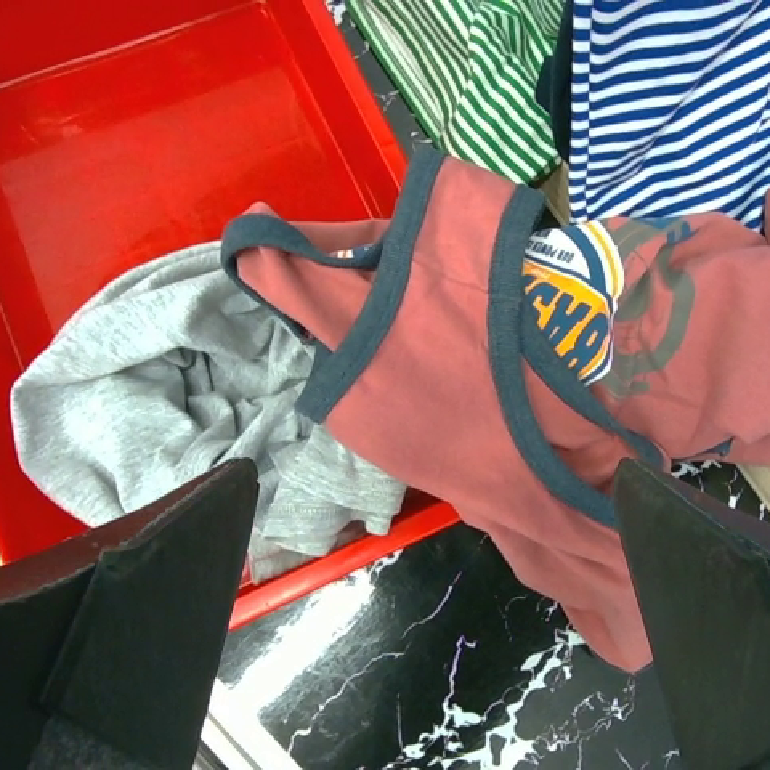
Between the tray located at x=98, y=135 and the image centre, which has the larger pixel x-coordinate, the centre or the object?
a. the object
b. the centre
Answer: b
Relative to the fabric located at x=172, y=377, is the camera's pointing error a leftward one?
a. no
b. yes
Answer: a
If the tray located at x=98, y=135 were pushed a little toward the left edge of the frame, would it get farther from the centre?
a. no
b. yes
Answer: b
